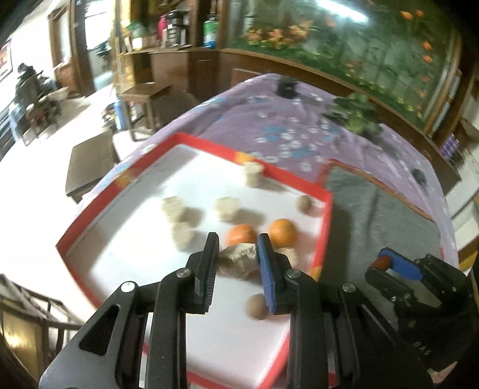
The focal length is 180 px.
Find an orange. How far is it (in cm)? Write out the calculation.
Location: (283, 232)
Edges: (282, 218), (283, 247)
Size in pixels = √((283 − 282)² + (247 − 218)²) = 29 px
True size ≈ 3.1 cm
Distance = focal length × true size ÷ size in pixels = 180 × 3.1 ÷ 29 = 19.2 cm
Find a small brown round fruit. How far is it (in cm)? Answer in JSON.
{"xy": [257, 308], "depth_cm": 13.8}
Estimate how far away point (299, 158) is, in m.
0.324
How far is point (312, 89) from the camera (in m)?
0.599
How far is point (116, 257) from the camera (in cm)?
16.6
